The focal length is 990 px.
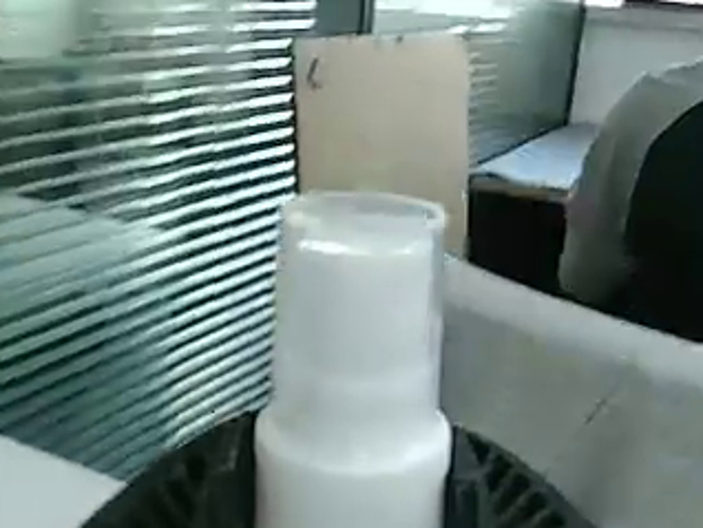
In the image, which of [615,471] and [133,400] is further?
[133,400]

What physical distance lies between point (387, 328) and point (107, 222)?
107.5 cm

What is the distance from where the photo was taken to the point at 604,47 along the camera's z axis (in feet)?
8.525

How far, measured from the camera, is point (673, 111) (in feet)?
2.537

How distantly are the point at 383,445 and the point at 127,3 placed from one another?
43.54 inches

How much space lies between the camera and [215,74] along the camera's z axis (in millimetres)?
1296

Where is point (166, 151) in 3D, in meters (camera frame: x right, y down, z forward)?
(-0.223, -0.135, 1.228)

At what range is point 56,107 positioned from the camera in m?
1.085

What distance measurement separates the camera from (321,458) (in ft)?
0.410

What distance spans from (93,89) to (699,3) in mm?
1773

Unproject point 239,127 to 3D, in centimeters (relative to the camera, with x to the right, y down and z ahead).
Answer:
(-14.8, -18.1, 134.9)

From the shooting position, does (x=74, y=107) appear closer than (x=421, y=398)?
No

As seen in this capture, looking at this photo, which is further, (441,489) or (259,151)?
(259,151)

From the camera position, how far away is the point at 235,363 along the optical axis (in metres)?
1.372

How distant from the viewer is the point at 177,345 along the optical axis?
1274 millimetres

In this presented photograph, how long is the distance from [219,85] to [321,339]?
1.216 meters

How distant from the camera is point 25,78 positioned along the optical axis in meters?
1.044

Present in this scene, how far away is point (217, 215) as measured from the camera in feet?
4.322

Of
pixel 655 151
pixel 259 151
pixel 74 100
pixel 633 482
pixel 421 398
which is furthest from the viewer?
pixel 259 151

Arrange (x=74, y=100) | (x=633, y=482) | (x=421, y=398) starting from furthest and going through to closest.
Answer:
(x=74, y=100)
(x=633, y=482)
(x=421, y=398)

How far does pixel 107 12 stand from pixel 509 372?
0.777 metres

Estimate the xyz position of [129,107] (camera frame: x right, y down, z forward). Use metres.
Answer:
(-0.255, -0.179, 1.173)

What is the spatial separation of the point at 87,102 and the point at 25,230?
161 millimetres
